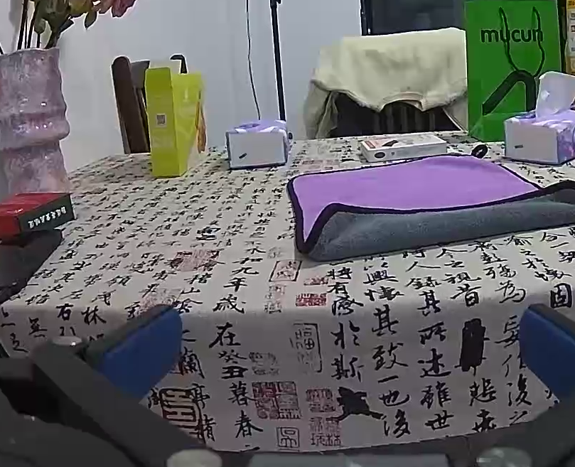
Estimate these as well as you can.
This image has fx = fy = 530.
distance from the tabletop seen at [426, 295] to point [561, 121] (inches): 19.6
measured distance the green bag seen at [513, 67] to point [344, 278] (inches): 27.3
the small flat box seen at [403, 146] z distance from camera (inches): 33.9
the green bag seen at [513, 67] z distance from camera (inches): 35.2
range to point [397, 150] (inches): 33.5
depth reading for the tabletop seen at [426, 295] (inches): 14.6
